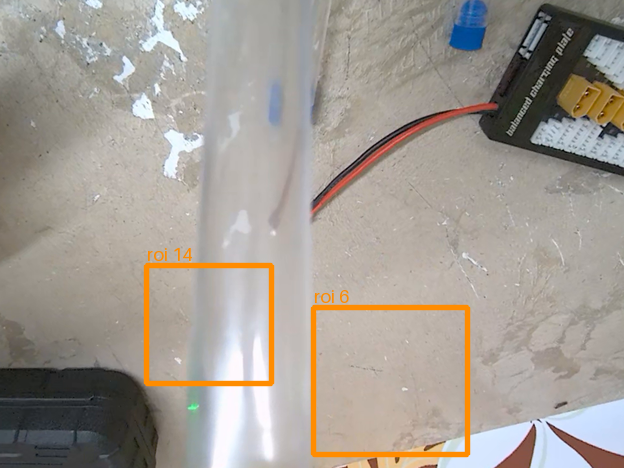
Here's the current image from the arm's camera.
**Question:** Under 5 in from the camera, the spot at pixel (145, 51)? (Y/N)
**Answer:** N

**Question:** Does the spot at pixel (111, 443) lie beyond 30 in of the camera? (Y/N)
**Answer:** N

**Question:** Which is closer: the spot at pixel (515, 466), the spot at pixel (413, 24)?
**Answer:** spot at pixel (413, 24)

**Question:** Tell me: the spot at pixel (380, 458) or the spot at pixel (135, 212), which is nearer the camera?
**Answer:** spot at pixel (135, 212)

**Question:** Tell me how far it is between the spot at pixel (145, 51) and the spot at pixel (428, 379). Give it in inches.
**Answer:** 13.6

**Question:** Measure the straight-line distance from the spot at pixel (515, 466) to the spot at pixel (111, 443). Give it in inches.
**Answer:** 14.8

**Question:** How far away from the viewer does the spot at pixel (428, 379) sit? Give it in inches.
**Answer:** 16.3

